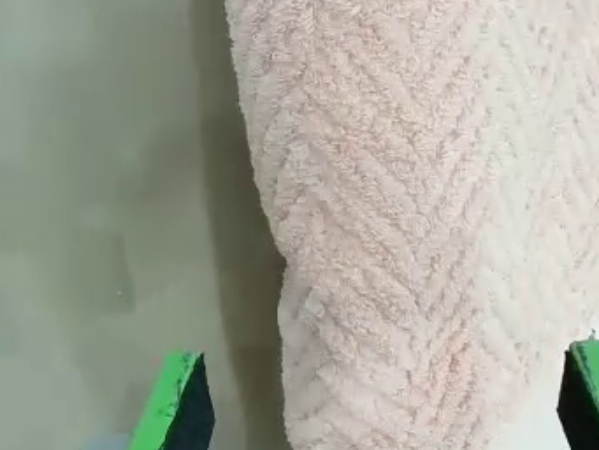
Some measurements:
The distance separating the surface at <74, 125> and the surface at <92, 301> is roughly 5.0 cm.
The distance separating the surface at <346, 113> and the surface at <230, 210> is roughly 5.4 cm.
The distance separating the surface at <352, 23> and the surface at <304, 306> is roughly 8.3 cm.
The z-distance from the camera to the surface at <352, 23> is 15.1 cm.
